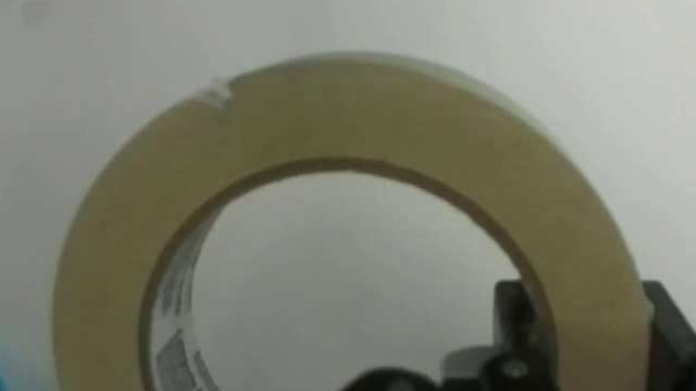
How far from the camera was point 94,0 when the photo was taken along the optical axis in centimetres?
31.9

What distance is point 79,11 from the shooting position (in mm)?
321

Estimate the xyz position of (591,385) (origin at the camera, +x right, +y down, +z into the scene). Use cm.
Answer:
(4.5, 3.5, 14.3)

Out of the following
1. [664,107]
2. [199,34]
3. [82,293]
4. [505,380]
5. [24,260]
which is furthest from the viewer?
[24,260]

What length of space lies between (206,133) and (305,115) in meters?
0.018

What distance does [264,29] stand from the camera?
0.994ft

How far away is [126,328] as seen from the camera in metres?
0.155

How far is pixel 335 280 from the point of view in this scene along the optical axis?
311mm

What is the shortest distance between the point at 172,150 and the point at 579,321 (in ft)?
0.265

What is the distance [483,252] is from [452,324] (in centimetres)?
3.1

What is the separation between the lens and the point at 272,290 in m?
0.319

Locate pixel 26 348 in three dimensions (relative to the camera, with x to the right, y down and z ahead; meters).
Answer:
(-0.138, 0.066, 0.356)

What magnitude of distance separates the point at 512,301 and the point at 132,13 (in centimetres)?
21.9

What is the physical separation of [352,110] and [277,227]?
0.177m

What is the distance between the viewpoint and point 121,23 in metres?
0.318

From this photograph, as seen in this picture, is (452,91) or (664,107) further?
(664,107)

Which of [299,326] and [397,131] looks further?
[299,326]

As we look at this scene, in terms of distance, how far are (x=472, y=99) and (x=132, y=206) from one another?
6.5 centimetres

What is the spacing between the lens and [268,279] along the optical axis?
0.319m

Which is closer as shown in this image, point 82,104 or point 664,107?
point 664,107

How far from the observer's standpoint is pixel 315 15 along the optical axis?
0.974 ft

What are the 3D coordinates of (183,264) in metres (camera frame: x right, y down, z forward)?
(-0.033, 0.014, 0.162)

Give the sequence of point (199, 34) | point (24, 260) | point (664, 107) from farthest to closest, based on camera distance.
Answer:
1. point (24, 260)
2. point (199, 34)
3. point (664, 107)
